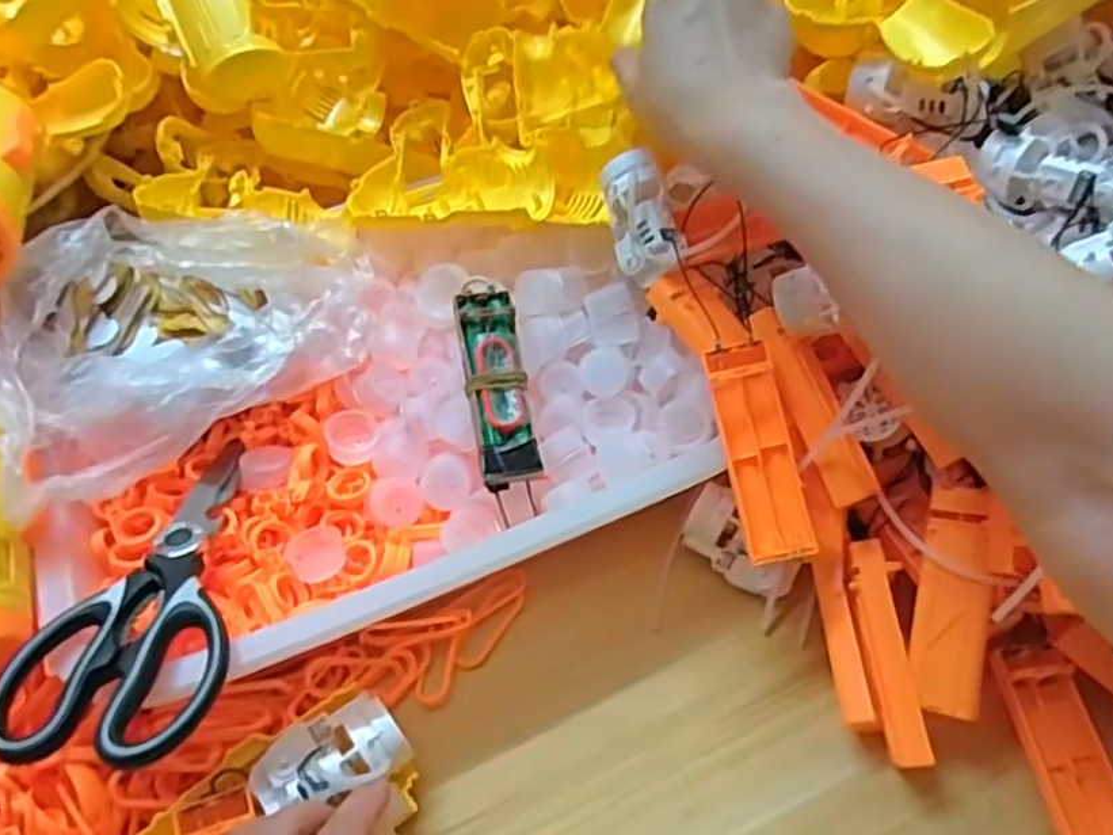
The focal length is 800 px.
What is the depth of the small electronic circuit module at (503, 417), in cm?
43.9
